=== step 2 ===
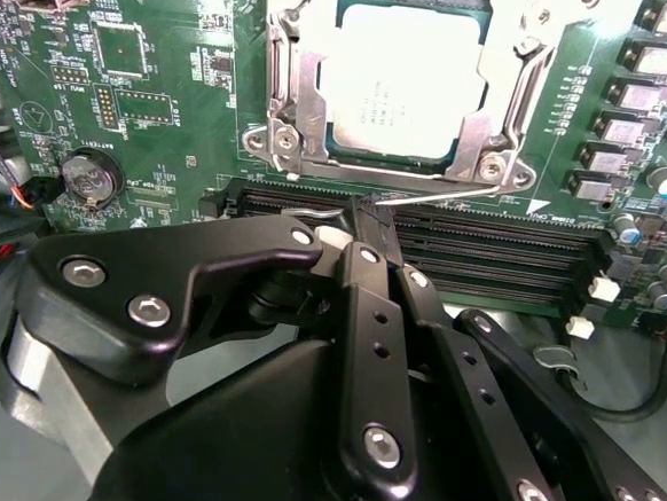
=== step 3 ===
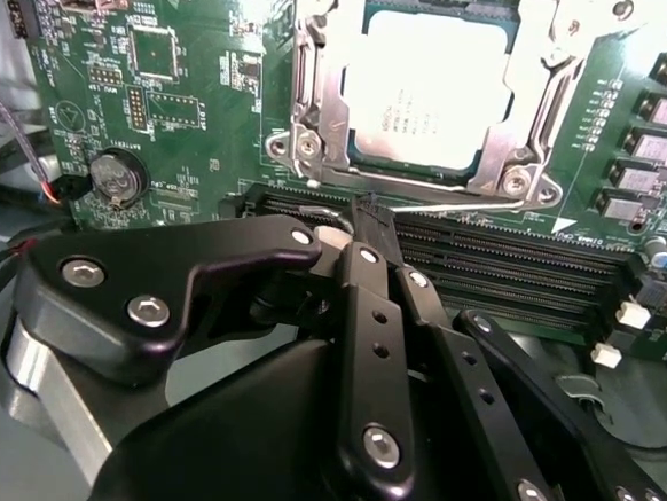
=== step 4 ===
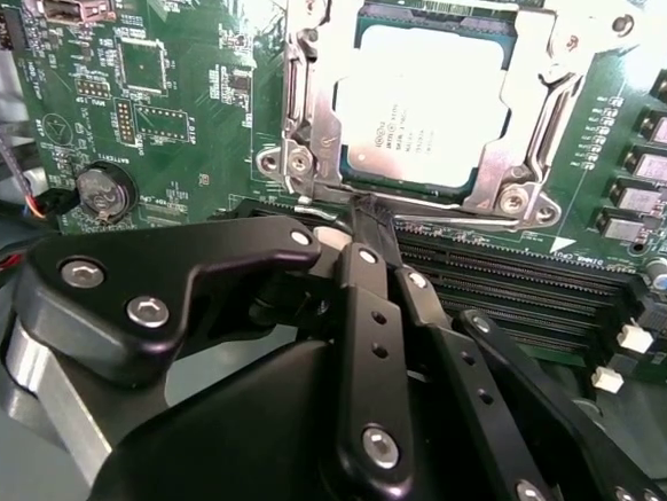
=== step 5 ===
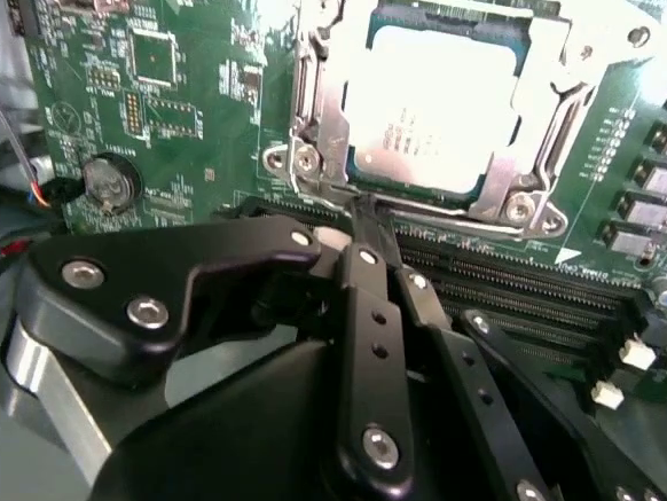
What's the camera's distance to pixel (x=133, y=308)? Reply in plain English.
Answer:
7.2 cm, roughly.
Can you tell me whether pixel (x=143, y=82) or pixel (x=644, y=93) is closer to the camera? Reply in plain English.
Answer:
Looks like pixel (x=644, y=93).
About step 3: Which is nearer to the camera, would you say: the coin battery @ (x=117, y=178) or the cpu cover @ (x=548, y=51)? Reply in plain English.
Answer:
The cpu cover is closest.
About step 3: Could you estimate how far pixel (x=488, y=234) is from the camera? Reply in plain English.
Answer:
Depth: 16.3 cm.
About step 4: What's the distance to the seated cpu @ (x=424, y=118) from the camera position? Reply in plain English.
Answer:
The camera is 13.2 cm from the seated cpu @ (x=424, y=118).
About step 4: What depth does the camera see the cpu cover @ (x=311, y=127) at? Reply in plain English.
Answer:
It's roughly 14.2 cm from the lens.
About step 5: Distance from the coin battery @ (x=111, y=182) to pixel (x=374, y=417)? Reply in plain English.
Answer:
I get 14.9 cm.
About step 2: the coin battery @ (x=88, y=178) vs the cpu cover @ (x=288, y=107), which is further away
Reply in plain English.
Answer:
The coin battery is farther.
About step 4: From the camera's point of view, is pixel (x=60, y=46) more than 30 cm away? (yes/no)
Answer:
No
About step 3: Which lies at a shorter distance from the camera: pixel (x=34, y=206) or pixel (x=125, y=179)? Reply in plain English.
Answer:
pixel (x=125, y=179)
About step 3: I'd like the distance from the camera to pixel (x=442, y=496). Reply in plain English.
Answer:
I'd estimate 6.8 cm.
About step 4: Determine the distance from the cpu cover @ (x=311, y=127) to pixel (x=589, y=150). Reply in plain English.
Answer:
~8.4 cm
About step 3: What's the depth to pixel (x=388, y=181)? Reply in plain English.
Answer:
15.8 cm or so.
